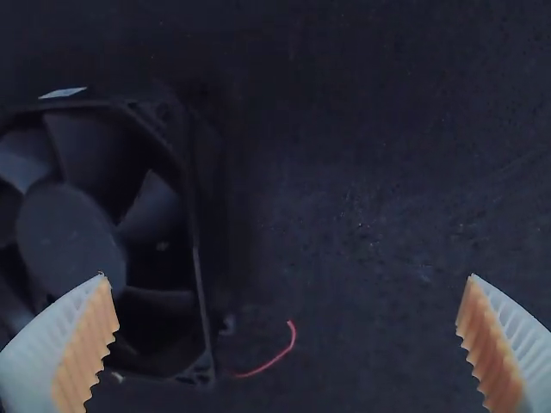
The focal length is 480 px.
the fan near (104, 233) depth from viewpoint ... 126 millimetres
distance from the fan near (104, 233) to the surface at (288, 392) ... 101 millimetres
the surface at (278, 26) to the surface at (480, 13) dist ... 61 millimetres
more remote of the surface at (278, 26) and the surface at (288, 392) ... the surface at (288, 392)
greater camera distance (the surface at (118, 315), the surface at (480, 13)) ... the surface at (118, 315)
